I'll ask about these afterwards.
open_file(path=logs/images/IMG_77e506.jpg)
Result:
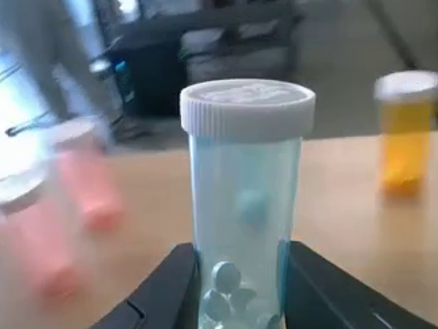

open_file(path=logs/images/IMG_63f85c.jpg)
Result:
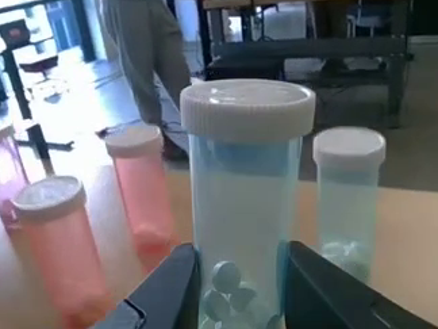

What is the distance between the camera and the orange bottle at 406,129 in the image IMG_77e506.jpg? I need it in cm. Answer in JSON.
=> {"answer_cm": 22.5}
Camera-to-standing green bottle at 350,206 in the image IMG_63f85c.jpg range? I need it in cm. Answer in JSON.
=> {"answer_cm": 17.3}
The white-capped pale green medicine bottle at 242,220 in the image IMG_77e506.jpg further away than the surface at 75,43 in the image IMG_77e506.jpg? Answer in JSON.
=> {"answer": false}
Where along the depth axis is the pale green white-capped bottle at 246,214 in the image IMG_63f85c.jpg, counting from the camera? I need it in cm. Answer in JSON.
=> {"answer_cm": 9.4}
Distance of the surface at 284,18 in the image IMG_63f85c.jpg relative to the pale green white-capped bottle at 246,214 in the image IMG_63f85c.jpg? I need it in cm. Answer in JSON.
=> {"answer_cm": 377.3}
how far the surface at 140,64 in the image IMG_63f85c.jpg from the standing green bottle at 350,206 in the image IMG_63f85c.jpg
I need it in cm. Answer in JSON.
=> {"answer_cm": 237.6}
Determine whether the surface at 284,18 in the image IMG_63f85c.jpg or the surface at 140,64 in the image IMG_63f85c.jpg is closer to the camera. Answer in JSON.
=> {"answer": "surface at 140,64 in the image IMG_63f85c.jpg"}
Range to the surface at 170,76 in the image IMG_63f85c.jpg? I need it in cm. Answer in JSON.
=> {"answer_cm": 254.5}
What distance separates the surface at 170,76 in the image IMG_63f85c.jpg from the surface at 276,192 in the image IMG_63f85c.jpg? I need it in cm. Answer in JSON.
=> {"answer_cm": 251.9}
